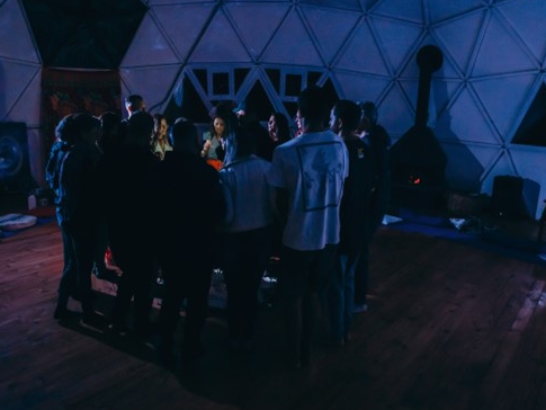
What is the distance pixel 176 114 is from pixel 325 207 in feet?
25.6

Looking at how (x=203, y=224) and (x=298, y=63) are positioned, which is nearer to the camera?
(x=203, y=224)

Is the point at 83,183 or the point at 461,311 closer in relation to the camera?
the point at 83,183

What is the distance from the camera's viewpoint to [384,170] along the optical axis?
3962 millimetres

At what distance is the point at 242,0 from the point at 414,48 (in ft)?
13.5

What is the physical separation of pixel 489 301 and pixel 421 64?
21.0ft

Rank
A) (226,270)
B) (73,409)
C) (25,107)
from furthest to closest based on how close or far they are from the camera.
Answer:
(25,107), (226,270), (73,409)

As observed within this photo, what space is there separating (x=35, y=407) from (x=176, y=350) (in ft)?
3.57

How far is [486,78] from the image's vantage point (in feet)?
30.0

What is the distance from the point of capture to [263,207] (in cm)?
325

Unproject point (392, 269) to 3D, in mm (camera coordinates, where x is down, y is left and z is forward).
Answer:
(834, -1538, 5670)

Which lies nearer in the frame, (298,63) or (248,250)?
(248,250)

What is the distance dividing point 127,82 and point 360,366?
891 cm

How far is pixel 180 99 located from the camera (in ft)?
33.5

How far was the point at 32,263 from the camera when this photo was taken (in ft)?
17.9

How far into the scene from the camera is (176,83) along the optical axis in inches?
404

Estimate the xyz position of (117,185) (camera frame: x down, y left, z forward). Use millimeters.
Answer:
(-153, 1205, 3340)

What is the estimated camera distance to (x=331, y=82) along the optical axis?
10317 mm

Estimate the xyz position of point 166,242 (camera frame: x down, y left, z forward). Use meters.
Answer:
(0.27, 0.78, 3.13)

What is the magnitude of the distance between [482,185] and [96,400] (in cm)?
887

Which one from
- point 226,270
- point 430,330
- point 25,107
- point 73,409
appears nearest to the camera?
point 73,409

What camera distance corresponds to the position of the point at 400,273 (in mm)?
5567

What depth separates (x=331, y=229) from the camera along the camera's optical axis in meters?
3.21
